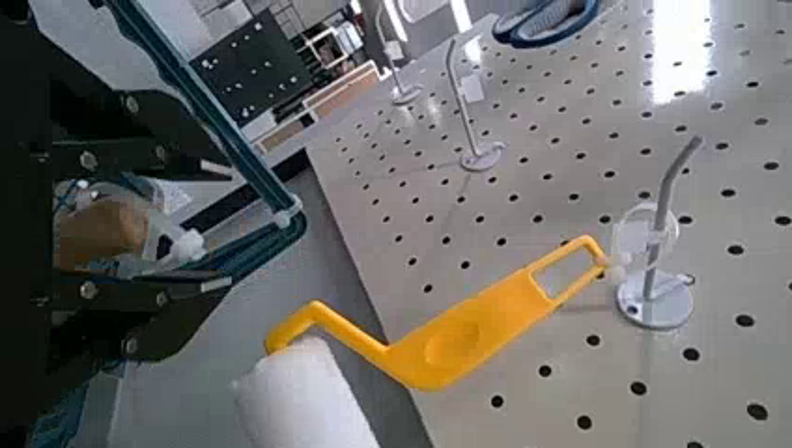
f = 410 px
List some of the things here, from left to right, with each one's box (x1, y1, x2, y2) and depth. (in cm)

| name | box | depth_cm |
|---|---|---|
| yellow paint roller | [265, 235, 607, 390] | 15.2 |
| white metal hook stand | [375, 4, 422, 105] | 46.8 |
| white metal hook stand | [446, 37, 506, 172] | 33.5 |
| white metal hook stand | [616, 136, 702, 330] | 20.2 |

